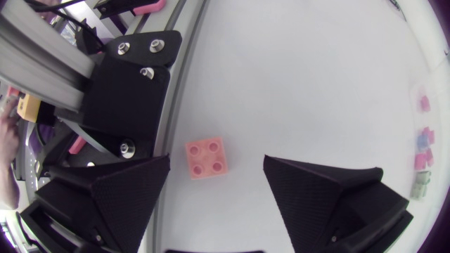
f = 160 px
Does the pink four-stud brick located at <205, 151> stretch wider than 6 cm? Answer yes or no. no
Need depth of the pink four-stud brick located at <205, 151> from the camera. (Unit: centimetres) The pink four-stud brick located at <205, 151> appears at a camera distance of 13.0 cm.
